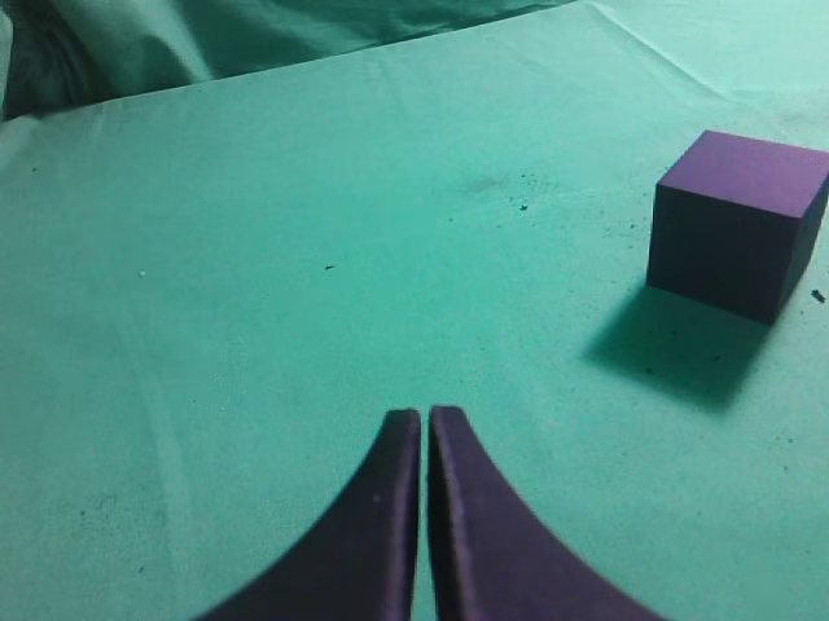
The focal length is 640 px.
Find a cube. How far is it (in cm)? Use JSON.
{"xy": [738, 238], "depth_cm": 28.6}
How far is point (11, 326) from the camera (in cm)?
39.9
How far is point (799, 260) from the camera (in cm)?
29.7
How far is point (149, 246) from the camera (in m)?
0.449
